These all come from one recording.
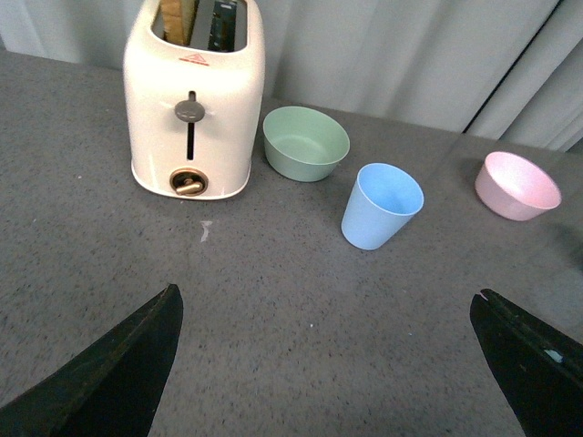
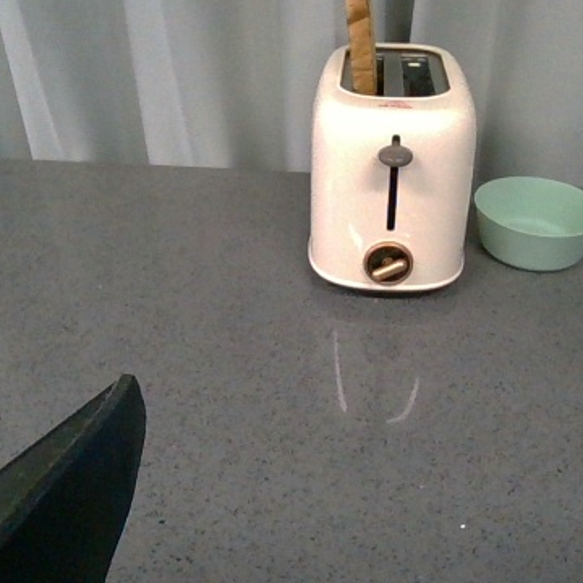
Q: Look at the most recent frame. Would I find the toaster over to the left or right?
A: Right
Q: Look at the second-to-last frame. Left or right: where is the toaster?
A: Left
